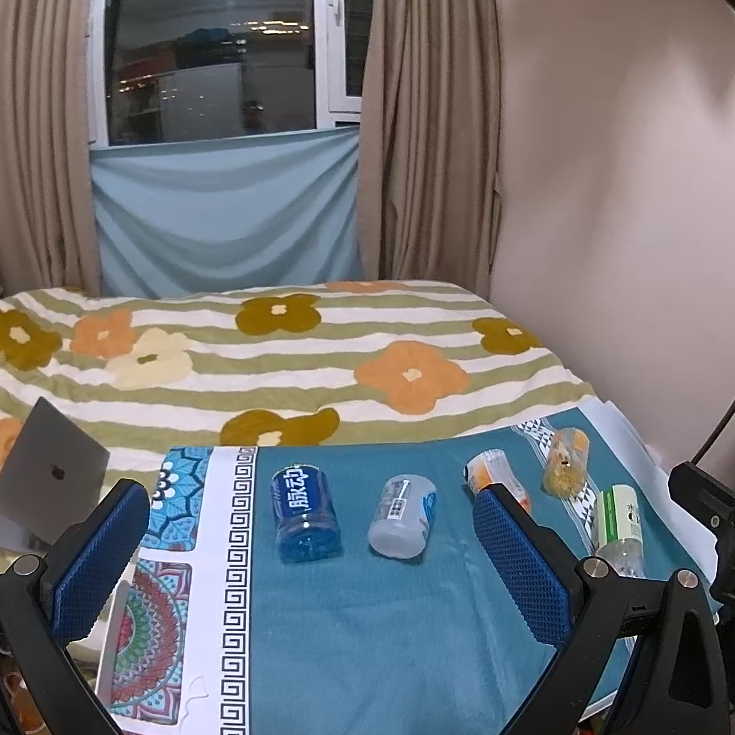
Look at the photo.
To swap the places of the open grey laptop and the yellow cup located at 565,461, which way in the image must the open grey laptop move, left or right? Answer in JSON.
=> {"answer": "right"}
Starting above the white cup located at 402,516, does the gripper need to move right in the image to reach the yellow cup located at 565,461? Answer in JSON.
=> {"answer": "yes"}
Suppose the open grey laptop stays put and the blue cup located at 305,513 is blown toward it. Would the blue cup located at 305,513 drift to the right in the photo? Answer in JSON.
=> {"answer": "no"}
Which way, rightward or leftward in the camera's view, must the orange cup located at 489,469 be slid to knock into the blue cup located at 305,513? Answer in JSON.
=> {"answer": "leftward"}
The orange cup located at 489,469 lands on which side, right or left, if the image is flipped top-to-bottom? Answer in JSON.
=> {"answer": "right"}
